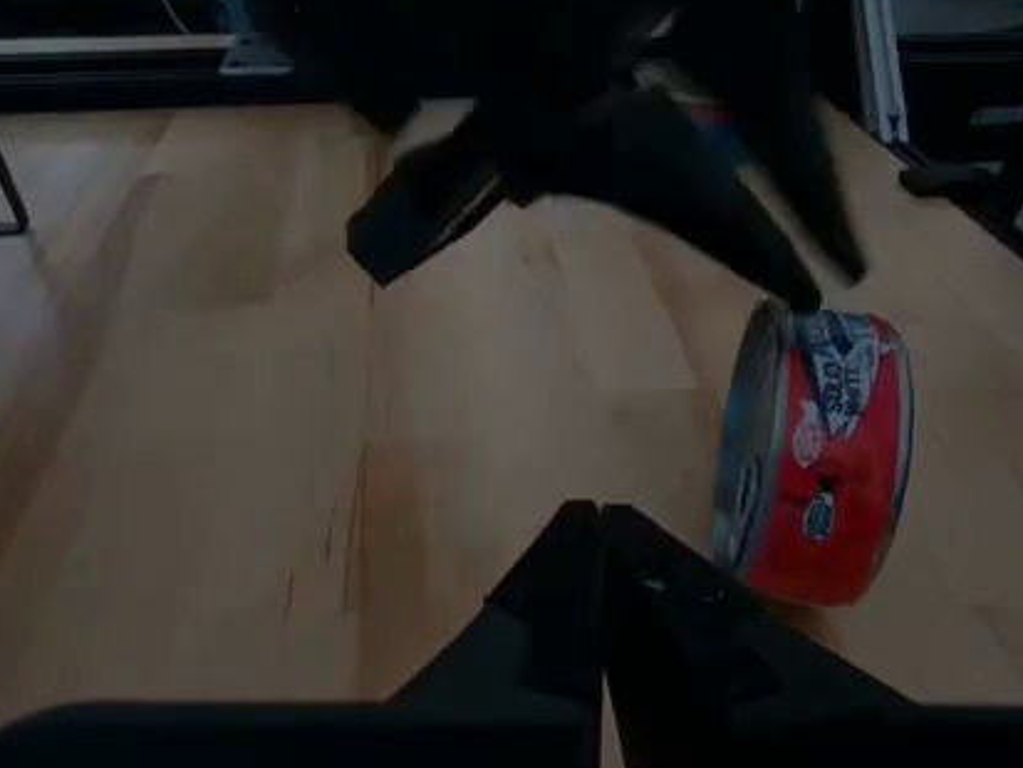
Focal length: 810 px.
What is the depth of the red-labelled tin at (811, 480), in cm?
20.7
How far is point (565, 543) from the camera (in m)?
0.090
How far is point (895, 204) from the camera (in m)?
0.452
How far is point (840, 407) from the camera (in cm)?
19.0
